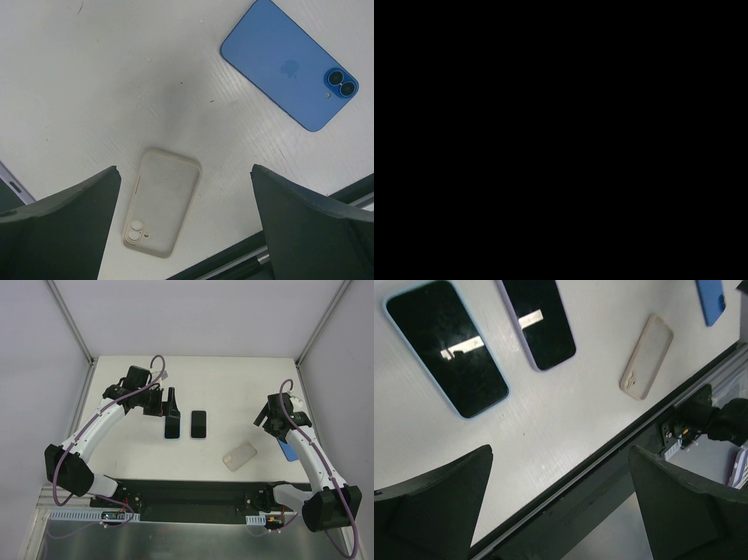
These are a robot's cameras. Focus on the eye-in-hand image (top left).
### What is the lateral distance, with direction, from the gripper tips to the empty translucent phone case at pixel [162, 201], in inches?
1.3 inches left

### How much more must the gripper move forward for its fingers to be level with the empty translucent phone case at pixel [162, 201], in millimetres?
About 49 millimetres

